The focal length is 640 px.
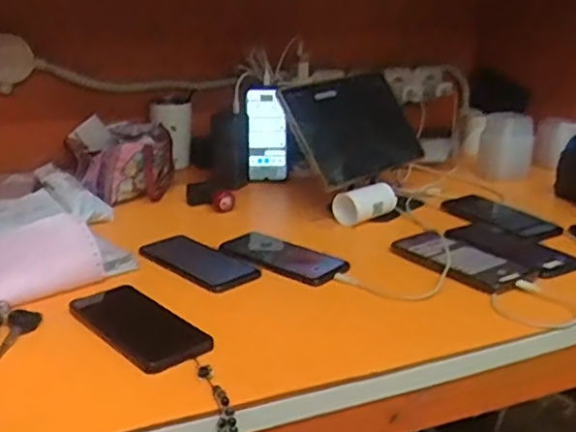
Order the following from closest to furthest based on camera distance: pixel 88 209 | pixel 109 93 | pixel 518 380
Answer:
1. pixel 518 380
2. pixel 88 209
3. pixel 109 93

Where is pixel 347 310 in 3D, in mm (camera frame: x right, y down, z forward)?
(65, 106, 728)

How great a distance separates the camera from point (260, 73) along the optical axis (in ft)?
4.029

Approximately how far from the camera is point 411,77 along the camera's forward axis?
4.753 feet

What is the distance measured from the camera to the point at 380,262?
867 millimetres

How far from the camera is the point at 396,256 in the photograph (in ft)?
2.852

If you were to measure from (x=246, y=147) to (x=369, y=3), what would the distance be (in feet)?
1.275

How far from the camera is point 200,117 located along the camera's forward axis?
120.8 centimetres

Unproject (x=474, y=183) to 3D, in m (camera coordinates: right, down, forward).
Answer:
(0.337, -0.059, 1.198)

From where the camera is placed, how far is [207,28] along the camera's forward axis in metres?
1.141

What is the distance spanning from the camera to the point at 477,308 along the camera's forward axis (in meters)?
0.713

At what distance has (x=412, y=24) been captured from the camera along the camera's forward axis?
1.354 metres

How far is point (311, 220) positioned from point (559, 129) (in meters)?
0.496

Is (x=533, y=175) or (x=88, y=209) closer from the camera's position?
(x=88, y=209)

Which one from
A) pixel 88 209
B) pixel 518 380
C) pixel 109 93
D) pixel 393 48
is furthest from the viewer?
pixel 393 48

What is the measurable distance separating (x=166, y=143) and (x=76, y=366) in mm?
553

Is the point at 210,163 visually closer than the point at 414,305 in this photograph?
No

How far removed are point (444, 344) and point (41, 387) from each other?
41.3 centimetres

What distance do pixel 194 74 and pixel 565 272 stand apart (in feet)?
2.512

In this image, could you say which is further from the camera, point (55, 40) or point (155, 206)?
point (55, 40)

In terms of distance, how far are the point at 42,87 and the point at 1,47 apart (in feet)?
0.313

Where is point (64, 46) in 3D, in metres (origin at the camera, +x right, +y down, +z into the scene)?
(-0.429, -0.326, 1.199)

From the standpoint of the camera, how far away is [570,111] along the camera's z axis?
1869 mm
